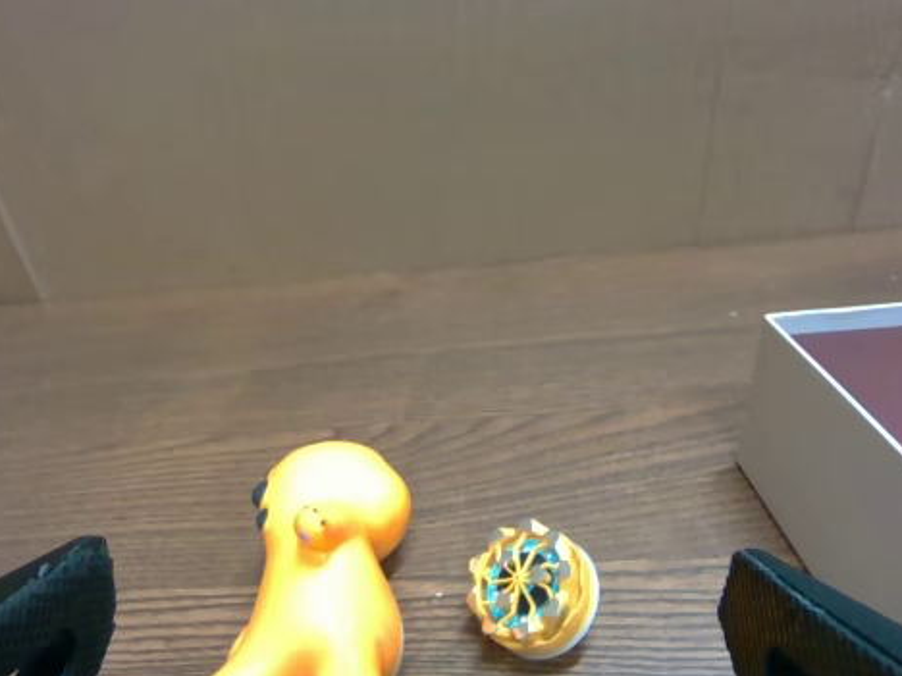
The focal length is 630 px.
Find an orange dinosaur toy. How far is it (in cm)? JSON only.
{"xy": [326, 569], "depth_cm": 22.5}
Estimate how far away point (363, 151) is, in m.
0.556
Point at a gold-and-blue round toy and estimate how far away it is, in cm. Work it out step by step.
Pixel: (534, 590)
Endpoints: (488, 549), (583, 637)
Size in the image = sqrt((583 - 488)^2 + (637 - 549)^2) = 129 px
Actual size ≈ 5.0 cm
Depth = focal length * actual size / size in the image = 630 * 5.0 / 129 = 24.4 cm
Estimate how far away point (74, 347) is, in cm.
54.6
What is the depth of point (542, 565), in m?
0.253
